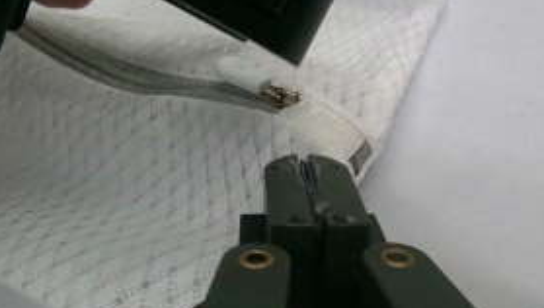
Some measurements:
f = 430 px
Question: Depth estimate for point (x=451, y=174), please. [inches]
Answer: 5.3 in from the camera.

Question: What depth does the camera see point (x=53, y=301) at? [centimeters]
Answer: Estimated at 12.2 cm.

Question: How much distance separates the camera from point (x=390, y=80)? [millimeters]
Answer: Roughly 166 mm from the viewpoint.

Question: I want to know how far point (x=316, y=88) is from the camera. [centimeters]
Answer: The camera is 16.3 cm from point (x=316, y=88).

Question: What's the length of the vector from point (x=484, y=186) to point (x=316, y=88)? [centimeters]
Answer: I get 6.8 cm.

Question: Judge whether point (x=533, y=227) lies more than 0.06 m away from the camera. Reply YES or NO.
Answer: YES

